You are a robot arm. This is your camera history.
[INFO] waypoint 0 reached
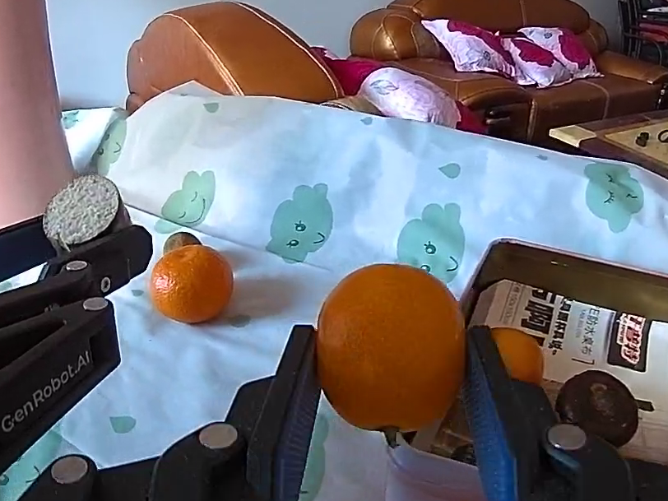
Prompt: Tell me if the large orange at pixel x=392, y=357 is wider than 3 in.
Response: No.

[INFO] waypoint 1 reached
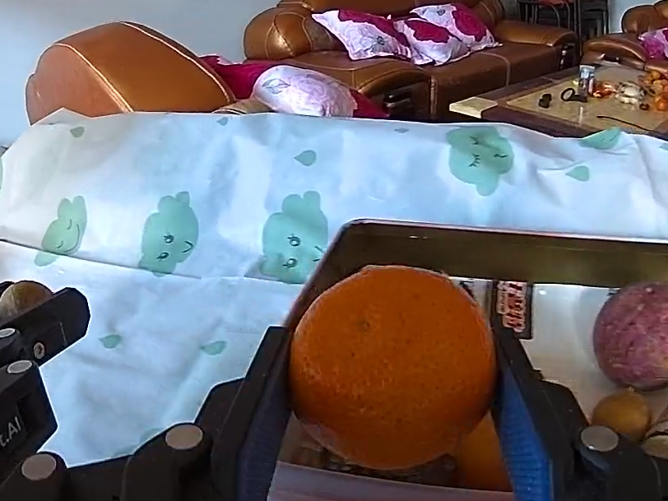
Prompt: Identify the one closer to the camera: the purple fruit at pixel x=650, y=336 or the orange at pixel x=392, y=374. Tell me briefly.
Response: Closer: the orange

